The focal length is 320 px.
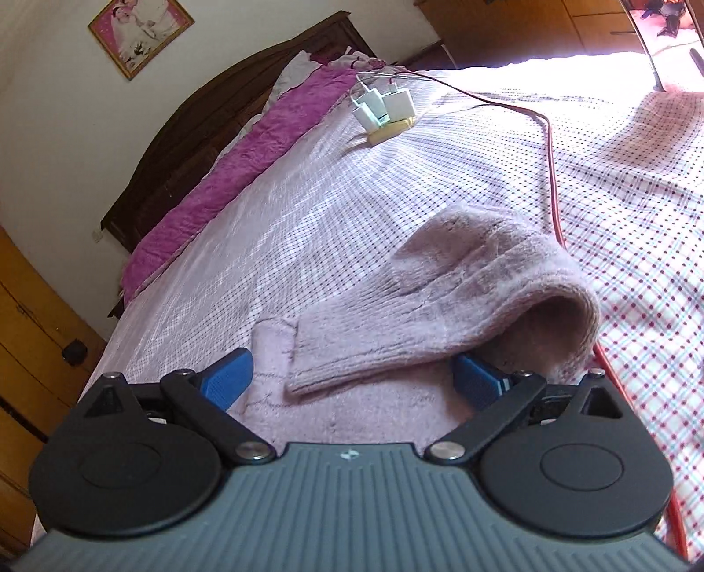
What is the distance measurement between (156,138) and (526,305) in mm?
2219

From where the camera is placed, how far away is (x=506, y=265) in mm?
139

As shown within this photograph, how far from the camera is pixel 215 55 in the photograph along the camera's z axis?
1560 millimetres

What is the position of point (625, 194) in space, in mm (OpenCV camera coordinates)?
(162, -49, 141)

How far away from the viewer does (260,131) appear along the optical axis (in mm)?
1442

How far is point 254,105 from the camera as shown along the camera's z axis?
170.7 cm

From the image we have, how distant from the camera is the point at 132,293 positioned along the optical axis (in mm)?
1374

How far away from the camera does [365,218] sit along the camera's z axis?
0.311 m

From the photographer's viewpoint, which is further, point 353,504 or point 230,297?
point 230,297

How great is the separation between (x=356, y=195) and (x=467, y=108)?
0.218 metres

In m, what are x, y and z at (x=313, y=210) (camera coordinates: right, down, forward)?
(-0.051, -0.085, 0.422)

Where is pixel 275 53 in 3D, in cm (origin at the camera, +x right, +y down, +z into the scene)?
(-46.3, -133.3, 160.8)

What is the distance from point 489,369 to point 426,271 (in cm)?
9.8

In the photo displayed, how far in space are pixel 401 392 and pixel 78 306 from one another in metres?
3.026

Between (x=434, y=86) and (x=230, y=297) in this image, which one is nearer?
(x=230, y=297)

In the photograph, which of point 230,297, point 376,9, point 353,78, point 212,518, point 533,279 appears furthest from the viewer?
point 376,9

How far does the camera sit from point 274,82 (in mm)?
1673

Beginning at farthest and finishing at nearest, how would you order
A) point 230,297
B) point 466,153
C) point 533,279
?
1. point 230,297
2. point 466,153
3. point 533,279

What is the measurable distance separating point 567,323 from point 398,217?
185 mm

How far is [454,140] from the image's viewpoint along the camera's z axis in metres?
0.342

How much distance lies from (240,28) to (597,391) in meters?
2.249

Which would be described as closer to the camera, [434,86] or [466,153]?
[466,153]

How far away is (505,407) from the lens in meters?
0.070
